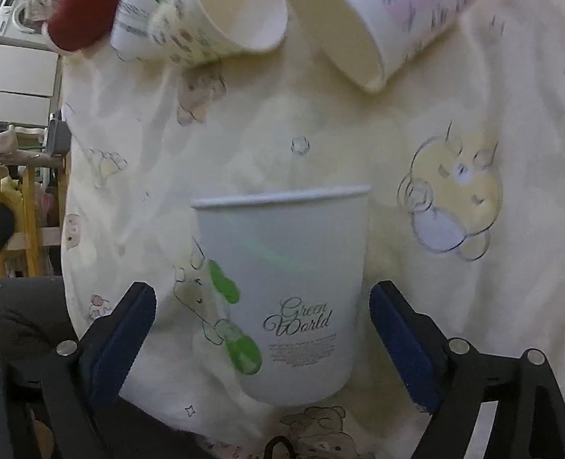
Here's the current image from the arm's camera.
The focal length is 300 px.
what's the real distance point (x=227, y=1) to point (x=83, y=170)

It comes to 223 mm.

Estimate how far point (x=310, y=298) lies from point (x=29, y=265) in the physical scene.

About 1723 mm, straight-line.

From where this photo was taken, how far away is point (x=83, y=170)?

251 mm from the camera.

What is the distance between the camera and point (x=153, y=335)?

The depth is 197 mm.

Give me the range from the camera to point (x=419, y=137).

About 119 mm from the camera.

